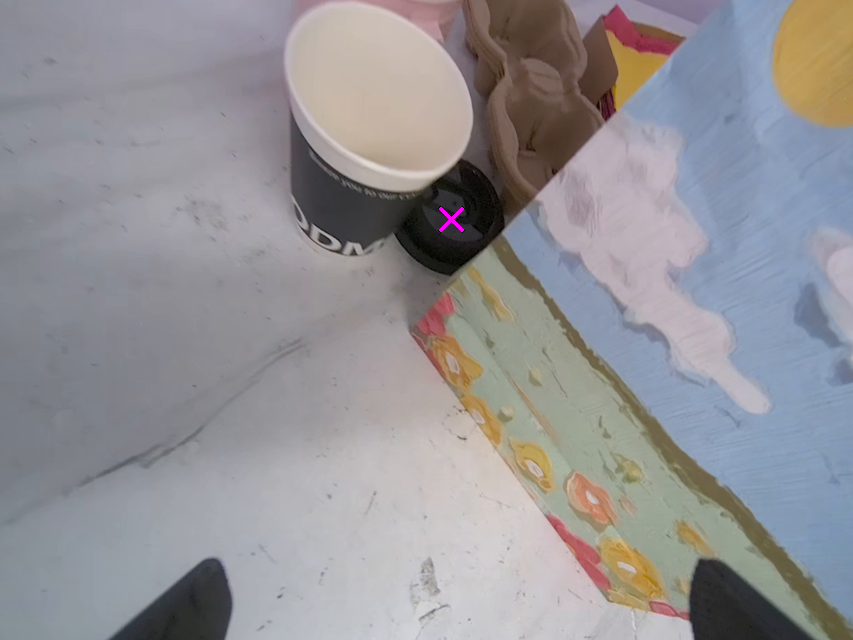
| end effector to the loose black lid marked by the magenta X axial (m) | 0.256 |
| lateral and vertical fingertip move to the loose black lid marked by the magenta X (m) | left: 0.006; up: 0.005 |
